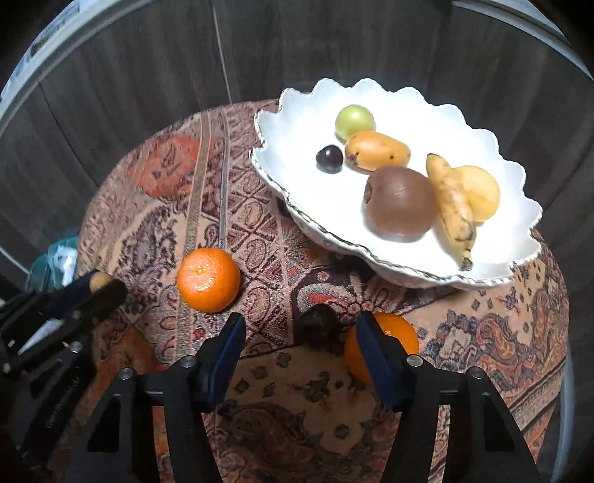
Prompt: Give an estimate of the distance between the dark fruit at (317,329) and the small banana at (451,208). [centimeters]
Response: Measured in 3D, the distance from the dark fruit at (317,329) to the small banana at (451,208) is 13.7 cm.

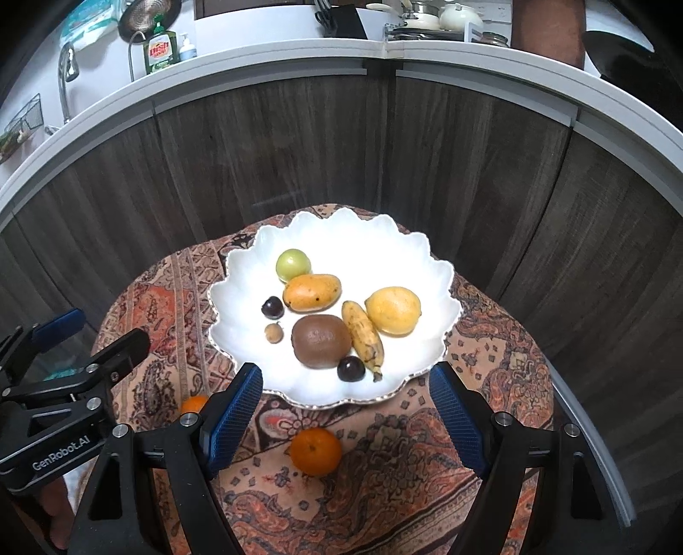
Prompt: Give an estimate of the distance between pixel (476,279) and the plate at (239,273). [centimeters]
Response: Measured in 3D, the distance from pixel (476,279) to the plate at (239,273) is 38.1 cm.

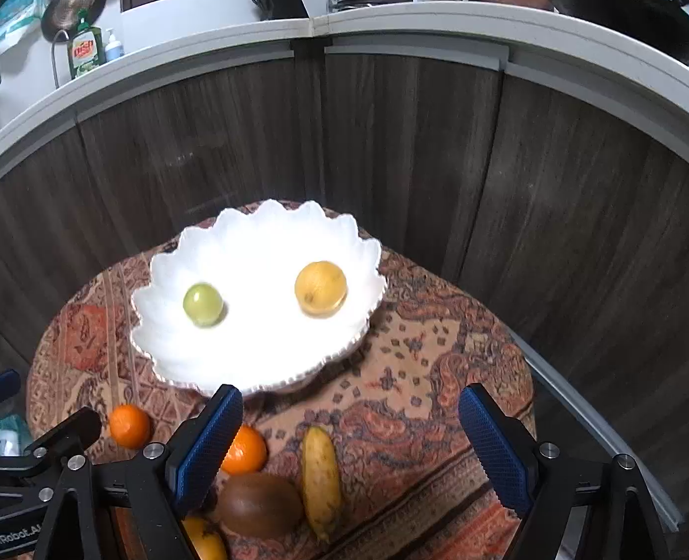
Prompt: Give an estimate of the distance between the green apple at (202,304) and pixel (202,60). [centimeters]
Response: Measured in 3D, the distance from the green apple at (202,304) to pixel (202,60) is 40.2 cm.

